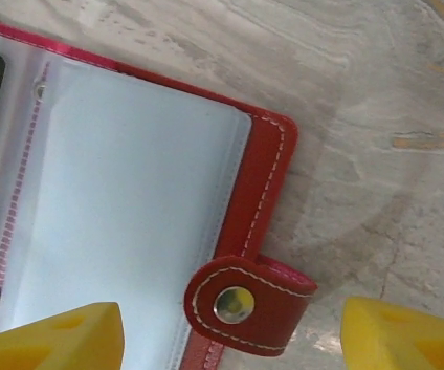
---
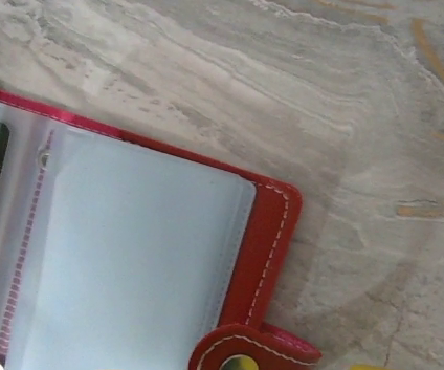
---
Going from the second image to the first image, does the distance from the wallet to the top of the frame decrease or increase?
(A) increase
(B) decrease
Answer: B
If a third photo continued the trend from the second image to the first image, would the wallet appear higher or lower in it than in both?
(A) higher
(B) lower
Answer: A
